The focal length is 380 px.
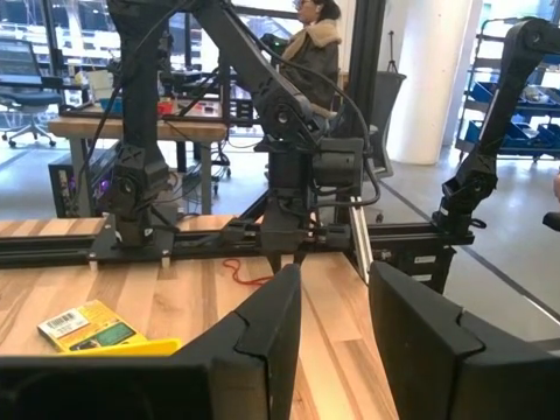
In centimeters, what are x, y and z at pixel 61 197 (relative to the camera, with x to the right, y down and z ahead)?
(-134.8, -7.6, 241.3)

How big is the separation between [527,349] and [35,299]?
611 millimetres

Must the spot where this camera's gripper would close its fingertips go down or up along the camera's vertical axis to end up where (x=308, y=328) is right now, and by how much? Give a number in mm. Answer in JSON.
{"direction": "down", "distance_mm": 135}

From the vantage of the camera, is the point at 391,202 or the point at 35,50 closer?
the point at 391,202

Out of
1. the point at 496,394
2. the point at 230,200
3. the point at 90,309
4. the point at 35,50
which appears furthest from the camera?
the point at 35,50

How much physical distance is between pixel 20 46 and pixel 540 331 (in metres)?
4.775

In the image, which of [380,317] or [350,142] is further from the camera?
[350,142]

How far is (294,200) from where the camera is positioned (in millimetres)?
520

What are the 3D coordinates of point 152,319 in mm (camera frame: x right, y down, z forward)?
(-165, 142, 500)

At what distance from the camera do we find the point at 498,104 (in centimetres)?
61.2

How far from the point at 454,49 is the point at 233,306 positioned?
13.805ft

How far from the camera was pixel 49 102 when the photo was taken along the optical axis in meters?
3.870

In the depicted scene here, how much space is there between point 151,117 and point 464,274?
2270 mm

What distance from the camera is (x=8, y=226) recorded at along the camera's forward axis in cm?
73.3

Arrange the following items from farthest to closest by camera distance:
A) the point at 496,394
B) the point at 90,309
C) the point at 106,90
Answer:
the point at 106,90 → the point at 90,309 → the point at 496,394

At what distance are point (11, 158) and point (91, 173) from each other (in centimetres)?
264.9

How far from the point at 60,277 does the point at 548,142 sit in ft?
18.077

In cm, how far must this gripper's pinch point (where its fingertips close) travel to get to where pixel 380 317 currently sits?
2.0

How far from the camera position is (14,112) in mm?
4108

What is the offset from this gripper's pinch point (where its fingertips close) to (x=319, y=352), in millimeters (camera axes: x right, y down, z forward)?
(30, 152, 342)

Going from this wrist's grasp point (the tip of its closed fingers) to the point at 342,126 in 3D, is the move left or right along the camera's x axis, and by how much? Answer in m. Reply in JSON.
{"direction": "right", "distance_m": 0.084}

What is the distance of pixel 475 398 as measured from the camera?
52 mm

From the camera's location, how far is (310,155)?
51.3 cm

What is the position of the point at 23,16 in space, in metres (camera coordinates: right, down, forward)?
(-2.390, -1.808, 3.681)

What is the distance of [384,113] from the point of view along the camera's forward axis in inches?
98.48

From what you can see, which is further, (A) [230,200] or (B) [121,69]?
(A) [230,200]

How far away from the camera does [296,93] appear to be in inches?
19.92
